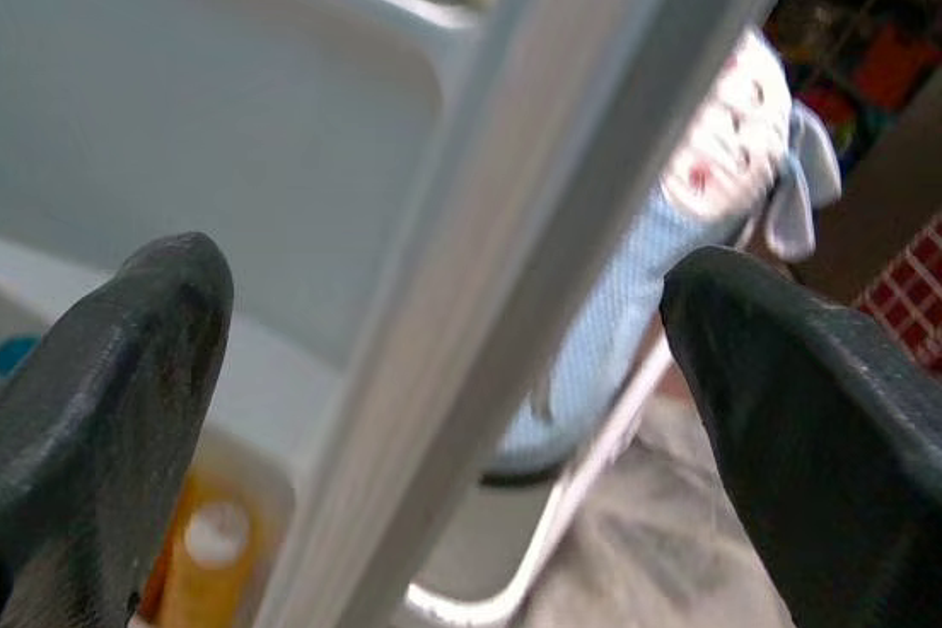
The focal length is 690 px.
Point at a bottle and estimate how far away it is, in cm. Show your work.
Position in the image: (212, 557)
Opposite edges: (167, 564), (250, 577)
Span in pixels = sqrt((250 - 167)**2 + (577 - 564)**2) = 84 px
Actual span ~ 5.5 cm
Distance = focal length * actual span / span in pixels = 690 * 5.5 / 84 = 45.2 cm
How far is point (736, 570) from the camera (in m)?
1.052
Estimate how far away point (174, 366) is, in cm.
7.8
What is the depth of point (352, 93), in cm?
24.5
